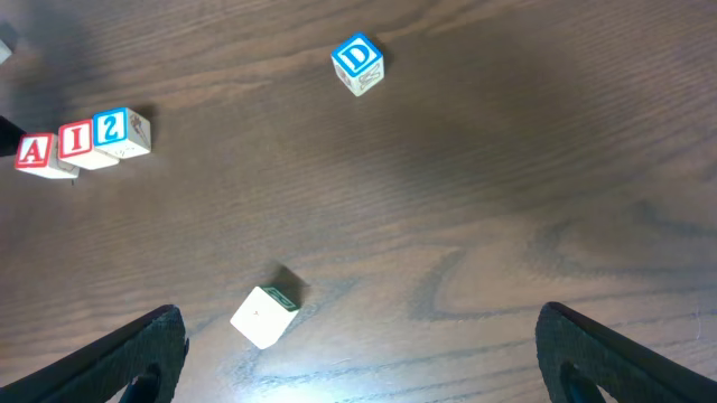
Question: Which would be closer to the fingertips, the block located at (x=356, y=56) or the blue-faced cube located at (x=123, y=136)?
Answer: The block.

